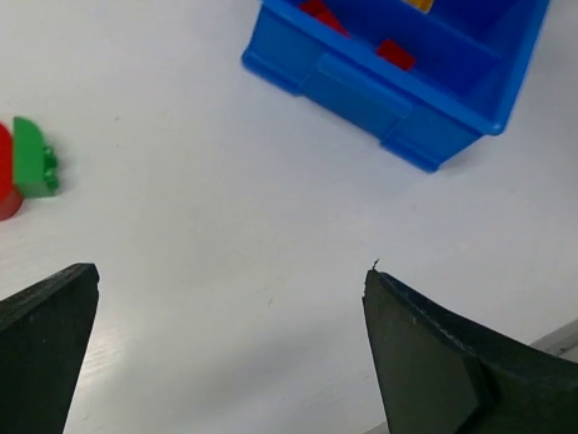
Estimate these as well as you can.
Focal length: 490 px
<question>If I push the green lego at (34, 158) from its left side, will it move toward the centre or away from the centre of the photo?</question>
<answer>toward the centre</answer>
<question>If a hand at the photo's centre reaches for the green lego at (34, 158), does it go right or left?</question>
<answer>left</answer>
